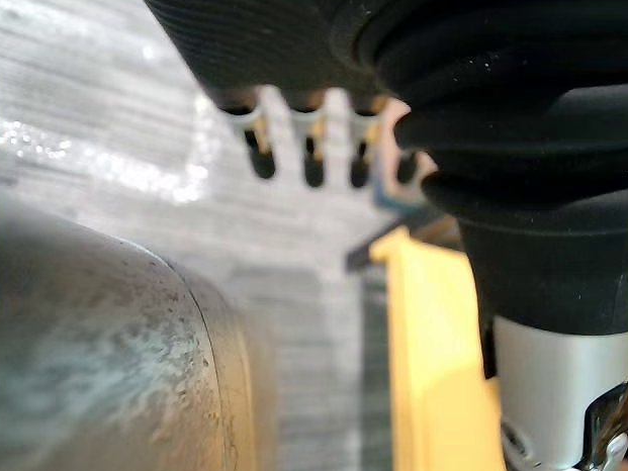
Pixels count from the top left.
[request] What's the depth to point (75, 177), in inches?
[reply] 18.2 inches
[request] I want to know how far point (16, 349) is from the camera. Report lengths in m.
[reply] 0.092 metres
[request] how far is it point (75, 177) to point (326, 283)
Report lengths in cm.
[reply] 42.7 centimetres
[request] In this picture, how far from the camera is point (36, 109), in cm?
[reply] 47.1 centimetres
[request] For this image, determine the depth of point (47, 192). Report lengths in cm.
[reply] 44.0 centimetres
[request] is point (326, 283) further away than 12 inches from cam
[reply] yes
